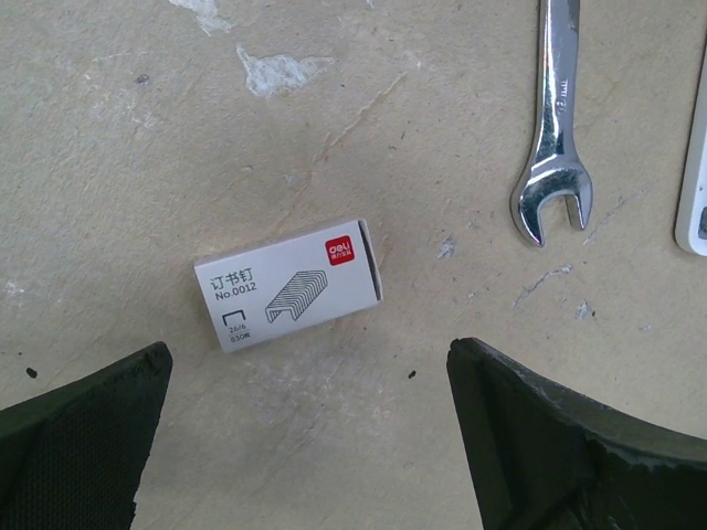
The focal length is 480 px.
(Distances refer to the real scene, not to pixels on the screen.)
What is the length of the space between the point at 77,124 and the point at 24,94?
0.016 m

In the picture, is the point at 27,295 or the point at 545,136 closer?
the point at 27,295

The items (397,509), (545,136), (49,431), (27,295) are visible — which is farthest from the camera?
(397,509)

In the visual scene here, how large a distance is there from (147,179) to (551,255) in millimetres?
155

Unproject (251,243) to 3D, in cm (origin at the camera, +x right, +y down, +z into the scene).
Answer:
(-3.5, -0.7, 16.3)

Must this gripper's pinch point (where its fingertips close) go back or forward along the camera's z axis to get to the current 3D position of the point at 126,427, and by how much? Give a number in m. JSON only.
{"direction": "back", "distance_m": 0.033}

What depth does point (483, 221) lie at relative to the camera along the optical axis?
0.183 meters

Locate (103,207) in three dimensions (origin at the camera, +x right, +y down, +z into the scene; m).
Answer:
(-0.080, -0.019, 0.149)

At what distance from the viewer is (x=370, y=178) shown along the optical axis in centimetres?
16.9

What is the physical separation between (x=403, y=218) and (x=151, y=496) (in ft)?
0.460

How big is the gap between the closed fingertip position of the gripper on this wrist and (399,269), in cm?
4.9

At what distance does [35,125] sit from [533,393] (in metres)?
0.155

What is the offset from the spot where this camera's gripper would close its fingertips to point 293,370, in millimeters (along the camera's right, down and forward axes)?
(-11, 13, 29)

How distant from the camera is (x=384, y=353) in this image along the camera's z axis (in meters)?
0.185

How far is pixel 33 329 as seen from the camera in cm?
15.1

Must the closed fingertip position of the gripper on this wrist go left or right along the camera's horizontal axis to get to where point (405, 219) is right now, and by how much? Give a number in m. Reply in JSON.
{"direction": "right", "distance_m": 0.031}

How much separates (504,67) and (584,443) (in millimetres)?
139

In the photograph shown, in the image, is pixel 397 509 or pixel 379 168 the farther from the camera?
pixel 397 509

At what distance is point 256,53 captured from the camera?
151 mm

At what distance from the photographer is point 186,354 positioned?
0.543ft

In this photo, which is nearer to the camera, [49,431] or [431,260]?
[49,431]

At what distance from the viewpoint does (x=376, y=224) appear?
0.173 meters

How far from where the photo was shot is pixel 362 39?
15.8 centimetres

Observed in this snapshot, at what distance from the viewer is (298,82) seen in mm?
156

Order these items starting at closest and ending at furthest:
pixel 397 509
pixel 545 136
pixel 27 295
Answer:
1. pixel 27 295
2. pixel 545 136
3. pixel 397 509

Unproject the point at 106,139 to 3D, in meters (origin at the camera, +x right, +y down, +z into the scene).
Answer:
(-0.077, -0.039, 0.145)
